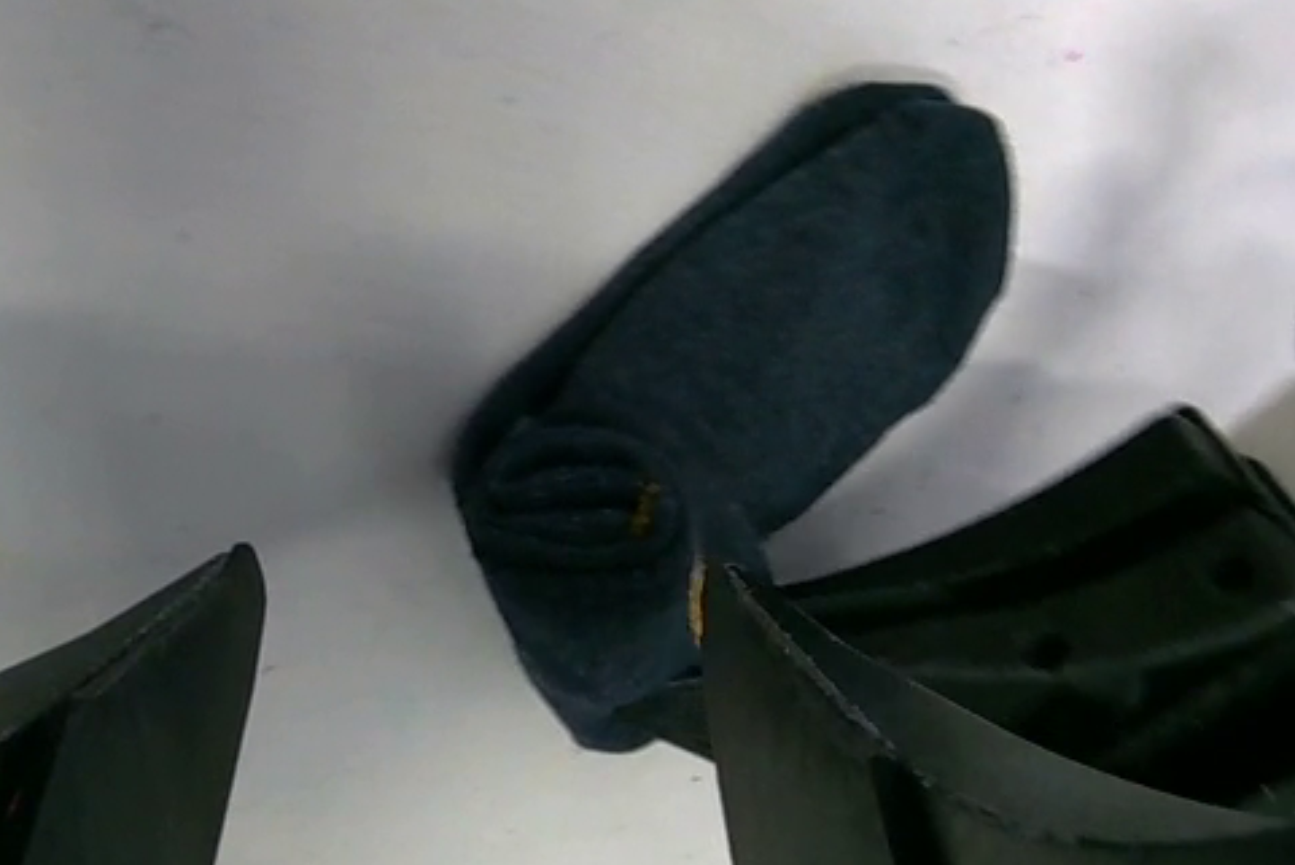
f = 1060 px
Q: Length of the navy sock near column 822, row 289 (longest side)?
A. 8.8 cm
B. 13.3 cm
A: B
